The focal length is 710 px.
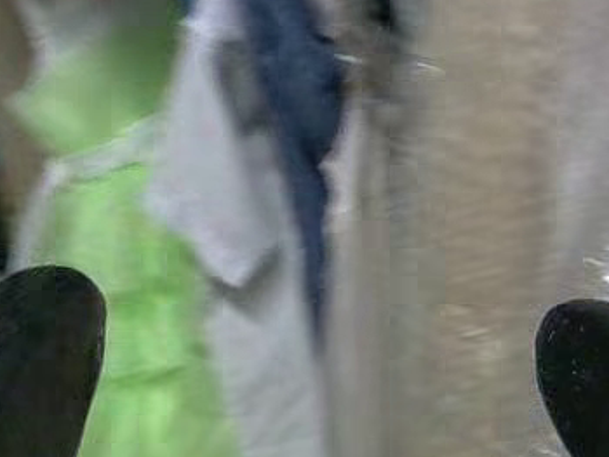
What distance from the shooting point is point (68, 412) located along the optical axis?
8.4 cm

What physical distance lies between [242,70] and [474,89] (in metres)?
0.267

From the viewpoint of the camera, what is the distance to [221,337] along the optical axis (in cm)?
59.1

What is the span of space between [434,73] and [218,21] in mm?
255

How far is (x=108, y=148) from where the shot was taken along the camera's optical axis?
72.7cm

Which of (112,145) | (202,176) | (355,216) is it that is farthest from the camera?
(112,145)

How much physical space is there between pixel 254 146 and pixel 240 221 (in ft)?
0.183

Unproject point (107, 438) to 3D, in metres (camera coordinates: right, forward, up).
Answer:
(-0.223, 0.778, -0.237)

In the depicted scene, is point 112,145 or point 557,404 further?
point 112,145

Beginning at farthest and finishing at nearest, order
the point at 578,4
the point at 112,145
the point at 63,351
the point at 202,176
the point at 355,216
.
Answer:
the point at 112,145 > the point at 202,176 > the point at 355,216 > the point at 578,4 > the point at 63,351

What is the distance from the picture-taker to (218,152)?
509 mm

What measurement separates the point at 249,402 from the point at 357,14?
378 mm

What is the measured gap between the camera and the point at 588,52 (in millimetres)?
244

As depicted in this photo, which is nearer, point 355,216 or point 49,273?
point 49,273

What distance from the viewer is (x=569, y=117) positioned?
0.250 meters

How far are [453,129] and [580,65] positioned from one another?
0.046 metres

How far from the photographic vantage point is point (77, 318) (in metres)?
0.088

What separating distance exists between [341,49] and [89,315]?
10.37 inches

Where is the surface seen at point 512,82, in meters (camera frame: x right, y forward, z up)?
(0.067, 0.234, 0.047)

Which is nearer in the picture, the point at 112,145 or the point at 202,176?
the point at 202,176

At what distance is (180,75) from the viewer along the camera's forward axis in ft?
1.634

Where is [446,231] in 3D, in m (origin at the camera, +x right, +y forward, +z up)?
(0.054, 0.273, -0.002)

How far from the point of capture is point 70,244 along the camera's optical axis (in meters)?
0.738
